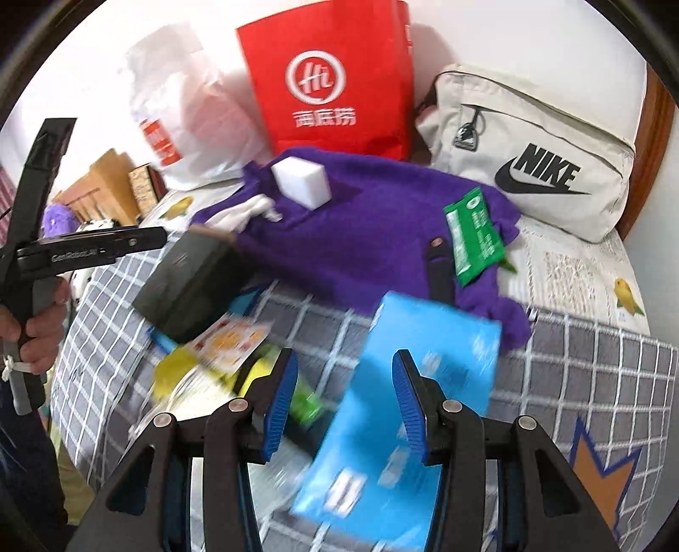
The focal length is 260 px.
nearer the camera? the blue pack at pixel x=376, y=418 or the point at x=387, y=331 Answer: The blue pack at pixel x=376, y=418 is closest.
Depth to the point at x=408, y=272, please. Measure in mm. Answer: The depth is 249 millimeters.
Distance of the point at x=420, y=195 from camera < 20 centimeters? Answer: no
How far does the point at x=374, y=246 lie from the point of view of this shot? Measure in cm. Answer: About 27.6 centimeters.
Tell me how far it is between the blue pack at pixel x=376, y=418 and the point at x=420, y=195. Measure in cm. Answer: I'd say 28.0 centimeters.
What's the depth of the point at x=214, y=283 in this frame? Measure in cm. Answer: Looks like 22.8 centimeters.
